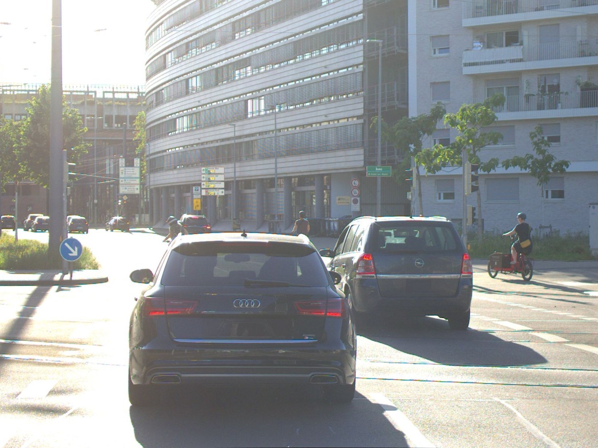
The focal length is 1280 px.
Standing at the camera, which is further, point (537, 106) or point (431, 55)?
point (431, 55)

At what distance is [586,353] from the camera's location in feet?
50.5

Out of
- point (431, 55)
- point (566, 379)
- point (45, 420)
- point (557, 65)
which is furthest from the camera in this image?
point (431, 55)

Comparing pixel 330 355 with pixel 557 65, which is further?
pixel 557 65

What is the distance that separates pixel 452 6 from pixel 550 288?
48298 mm

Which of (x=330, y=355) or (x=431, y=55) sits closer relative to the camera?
(x=330, y=355)

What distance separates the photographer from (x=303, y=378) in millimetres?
9243

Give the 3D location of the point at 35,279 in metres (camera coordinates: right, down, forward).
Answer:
(-6.62, 1.38, 32.31)

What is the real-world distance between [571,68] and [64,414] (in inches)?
2486

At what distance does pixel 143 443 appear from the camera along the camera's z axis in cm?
907

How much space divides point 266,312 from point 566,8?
64385mm

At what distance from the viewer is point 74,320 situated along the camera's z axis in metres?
20.7

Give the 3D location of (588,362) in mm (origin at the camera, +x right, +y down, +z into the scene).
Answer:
(3291, 1566, 14503)

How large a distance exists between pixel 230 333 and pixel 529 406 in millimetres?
3205

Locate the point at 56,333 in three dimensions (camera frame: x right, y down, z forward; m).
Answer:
(-3.47, 1.57, 18.42)

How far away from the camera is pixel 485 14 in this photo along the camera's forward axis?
74.3 m

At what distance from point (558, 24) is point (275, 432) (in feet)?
213

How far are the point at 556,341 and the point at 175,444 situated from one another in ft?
29.9

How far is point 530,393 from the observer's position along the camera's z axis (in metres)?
12.2

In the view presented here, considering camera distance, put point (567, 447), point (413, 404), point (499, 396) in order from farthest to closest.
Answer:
point (499, 396), point (413, 404), point (567, 447)

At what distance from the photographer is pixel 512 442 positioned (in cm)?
914

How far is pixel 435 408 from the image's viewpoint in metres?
10.7

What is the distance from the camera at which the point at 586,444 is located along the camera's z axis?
9.06 meters
